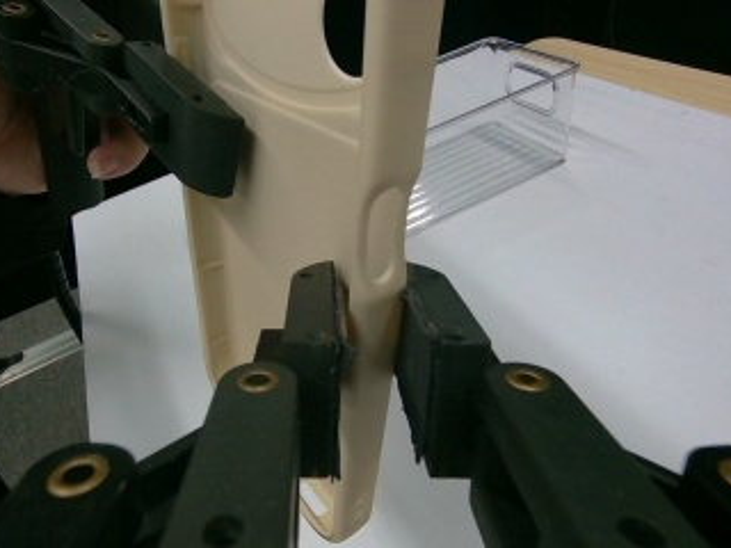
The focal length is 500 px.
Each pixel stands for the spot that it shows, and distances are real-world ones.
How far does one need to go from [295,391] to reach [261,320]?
3.54 inches

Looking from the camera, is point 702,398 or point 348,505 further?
point 702,398

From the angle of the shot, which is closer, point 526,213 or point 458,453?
point 458,453

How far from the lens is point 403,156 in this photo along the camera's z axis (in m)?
0.082

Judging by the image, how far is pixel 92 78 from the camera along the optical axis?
121 mm

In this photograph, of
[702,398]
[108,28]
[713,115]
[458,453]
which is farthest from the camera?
[713,115]

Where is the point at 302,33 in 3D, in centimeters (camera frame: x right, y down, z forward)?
(-1.2, -4.7, 9.5)

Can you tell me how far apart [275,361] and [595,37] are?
1.583 m

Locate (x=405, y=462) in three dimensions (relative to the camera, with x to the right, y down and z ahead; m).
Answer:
(0.018, 0.087, 0.232)

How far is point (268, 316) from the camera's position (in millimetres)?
146

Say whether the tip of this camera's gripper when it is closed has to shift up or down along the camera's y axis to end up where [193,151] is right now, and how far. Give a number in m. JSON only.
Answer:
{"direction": "up", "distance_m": 0.035}

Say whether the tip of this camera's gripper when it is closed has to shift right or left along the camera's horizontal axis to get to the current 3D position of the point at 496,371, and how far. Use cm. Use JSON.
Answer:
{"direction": "right", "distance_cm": 1.9}

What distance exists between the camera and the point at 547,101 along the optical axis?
1.220 feet

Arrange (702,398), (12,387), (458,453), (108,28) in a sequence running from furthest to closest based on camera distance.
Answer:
1. (12,387)
2. (702,398)
3. (108,28)
4. (458,453)

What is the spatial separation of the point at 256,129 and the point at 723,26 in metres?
1.642

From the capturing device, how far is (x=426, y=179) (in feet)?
1.311

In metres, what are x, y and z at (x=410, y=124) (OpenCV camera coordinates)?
(0.006, -0.022, 0.075)

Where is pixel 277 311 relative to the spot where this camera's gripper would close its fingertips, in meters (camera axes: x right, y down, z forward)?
(-0.024, 0.004, 0.028)

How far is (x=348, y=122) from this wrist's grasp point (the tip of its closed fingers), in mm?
40

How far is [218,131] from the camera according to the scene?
4.29 inches

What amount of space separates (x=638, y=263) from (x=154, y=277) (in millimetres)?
329

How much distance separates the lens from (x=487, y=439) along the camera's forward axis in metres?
0.073

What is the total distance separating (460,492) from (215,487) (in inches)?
7.60

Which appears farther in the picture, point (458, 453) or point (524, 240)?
point (524, 240)

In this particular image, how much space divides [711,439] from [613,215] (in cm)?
15.7

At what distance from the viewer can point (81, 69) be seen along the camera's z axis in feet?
0.392

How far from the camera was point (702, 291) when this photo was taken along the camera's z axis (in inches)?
10.90
